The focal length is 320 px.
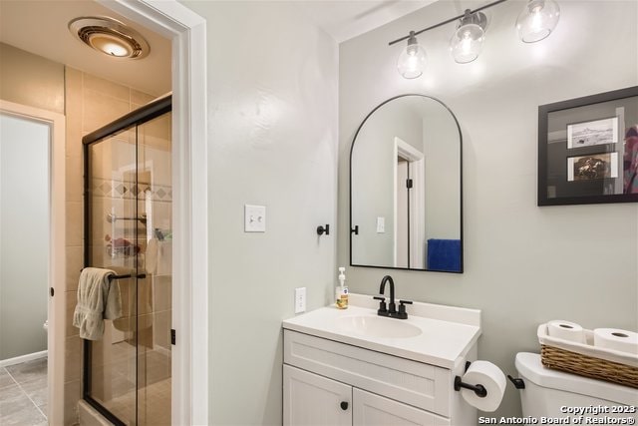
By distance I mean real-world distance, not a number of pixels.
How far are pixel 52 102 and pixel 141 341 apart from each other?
5.43 ft

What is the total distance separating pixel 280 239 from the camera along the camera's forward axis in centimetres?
155

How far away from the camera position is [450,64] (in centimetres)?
164

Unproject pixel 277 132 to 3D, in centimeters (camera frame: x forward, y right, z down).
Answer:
(155, -20, -40)

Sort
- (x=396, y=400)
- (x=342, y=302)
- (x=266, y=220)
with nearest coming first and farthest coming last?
(x=396, y=400)
(x=266, y=220)
(x=342, y=302)

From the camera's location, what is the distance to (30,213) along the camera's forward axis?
3287 mm

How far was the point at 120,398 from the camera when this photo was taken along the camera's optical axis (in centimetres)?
198

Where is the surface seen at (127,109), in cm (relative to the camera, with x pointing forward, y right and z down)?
(247, -150, -81)

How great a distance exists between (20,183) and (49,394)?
2.28 metres

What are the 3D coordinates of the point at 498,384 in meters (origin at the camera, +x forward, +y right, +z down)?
(1.08, 0.62, 0.59)

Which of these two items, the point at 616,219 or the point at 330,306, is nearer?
the point at 616,219

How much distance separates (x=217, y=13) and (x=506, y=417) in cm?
214

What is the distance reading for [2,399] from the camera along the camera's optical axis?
8.09ft

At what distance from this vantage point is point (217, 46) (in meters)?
1.28

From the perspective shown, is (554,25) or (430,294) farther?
(430,294)

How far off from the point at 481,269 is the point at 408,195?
0.53 meters

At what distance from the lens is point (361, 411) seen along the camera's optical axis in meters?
1.27

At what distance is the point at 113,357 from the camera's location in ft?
6.73

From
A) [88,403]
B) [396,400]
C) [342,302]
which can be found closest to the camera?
[396,400]

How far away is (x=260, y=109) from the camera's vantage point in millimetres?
1465

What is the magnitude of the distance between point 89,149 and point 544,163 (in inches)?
109

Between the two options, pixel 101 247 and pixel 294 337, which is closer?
pixel 294 337

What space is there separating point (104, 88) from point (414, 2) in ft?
7.26
